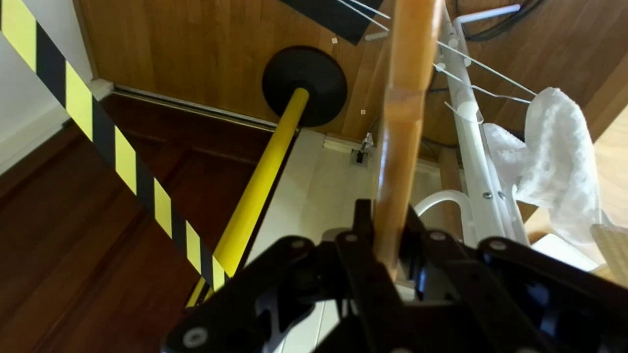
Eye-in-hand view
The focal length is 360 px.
- Given the point at column 388, row 299 and the point at column 22, row 132, return the one closer to the camera.
- the point at column 388, row 299
- If I'm looking through this camera, how far away is the point at column 521, row 14?
- 115 centimeters
- What's the 3D distance the point at column 521, row 14 to the point at column 601, row 76?
- 37 centimeters
